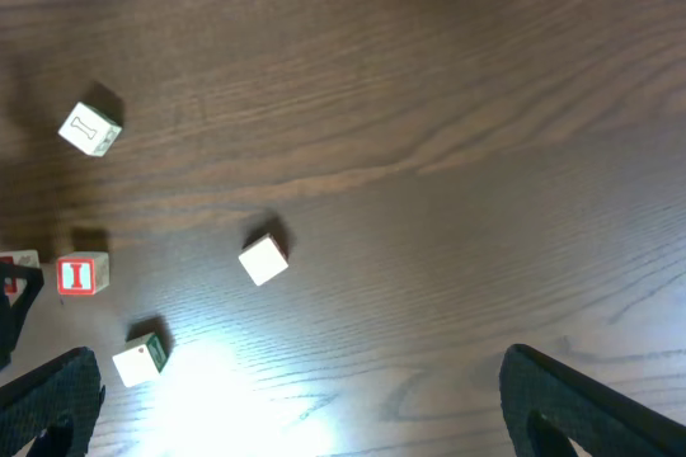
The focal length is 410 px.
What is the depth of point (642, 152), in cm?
36.6
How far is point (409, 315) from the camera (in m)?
0.377
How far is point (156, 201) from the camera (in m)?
0.360
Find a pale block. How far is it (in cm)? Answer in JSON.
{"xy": [262, 258], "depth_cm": 33.7}
